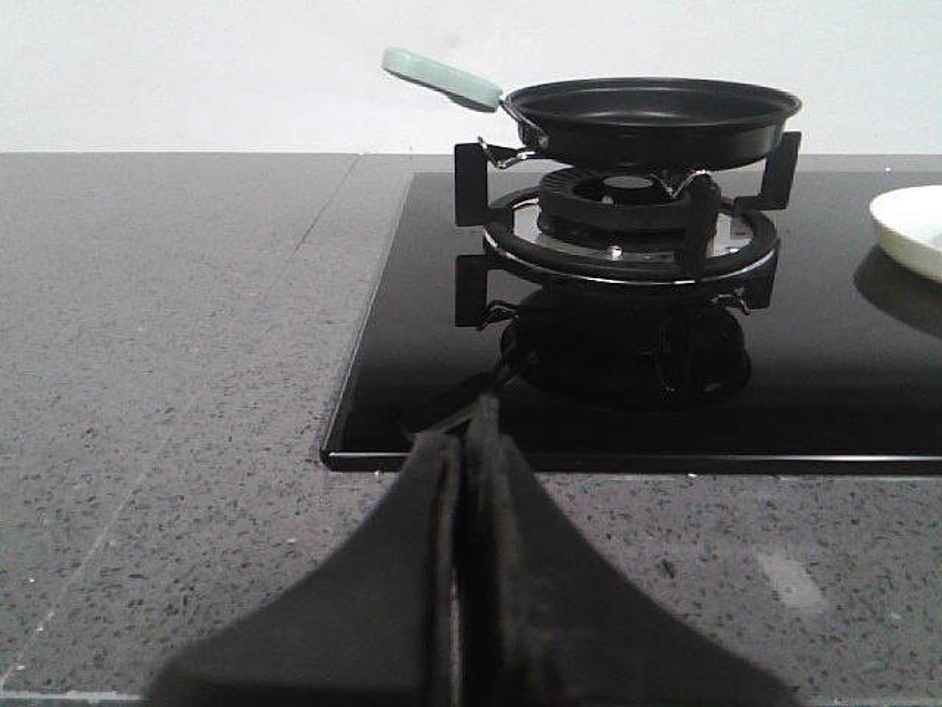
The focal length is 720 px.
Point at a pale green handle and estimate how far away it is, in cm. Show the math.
Location: (476, 92)
Opposite edges: (384, 58), (500, 101)
Apparent span = √((500 - 384)² + (101 - 58)²) = 124 px
Physical span ≈ 6.3 cm
Distance = focal length × physical span / apparent span = 720 × 6.3 / 124 = 36.6 cm
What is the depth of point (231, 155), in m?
0.711
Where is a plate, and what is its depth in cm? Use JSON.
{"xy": [907, 214], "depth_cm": 46.1}
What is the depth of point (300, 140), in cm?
71.4
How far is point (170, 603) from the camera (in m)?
0.198
